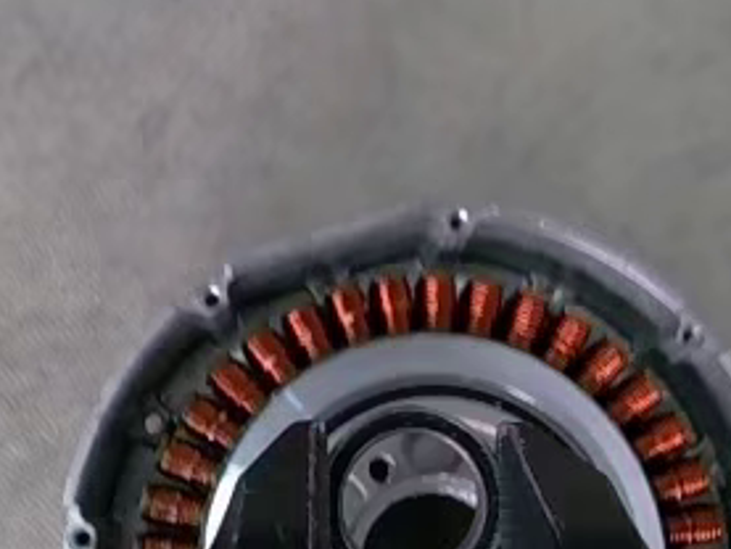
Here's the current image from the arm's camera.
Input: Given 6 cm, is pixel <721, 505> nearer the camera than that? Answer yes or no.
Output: No
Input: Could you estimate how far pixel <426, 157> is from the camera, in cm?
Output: About 17.2 cm from the camera.
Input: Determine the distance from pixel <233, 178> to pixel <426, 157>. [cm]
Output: About 3.1 cm, straight-line.
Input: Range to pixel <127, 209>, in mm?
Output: Its depth is about 165 mm.
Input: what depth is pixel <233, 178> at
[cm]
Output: About 16.8 cm from the camera.
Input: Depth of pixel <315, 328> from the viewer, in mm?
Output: 120 mm from the camera.
